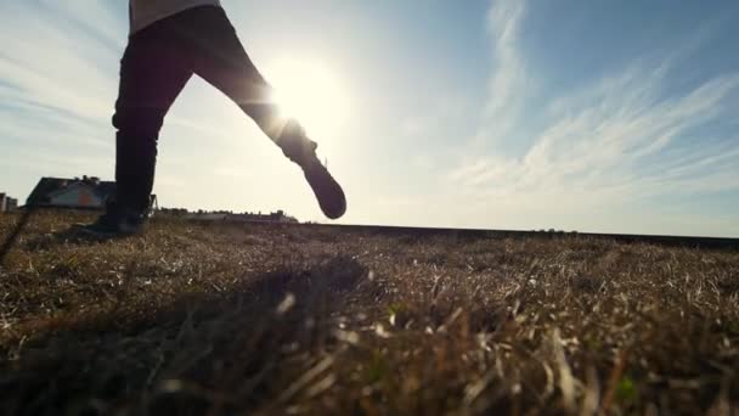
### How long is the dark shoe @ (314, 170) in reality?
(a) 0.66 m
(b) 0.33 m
b

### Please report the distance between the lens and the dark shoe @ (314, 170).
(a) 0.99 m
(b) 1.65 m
b

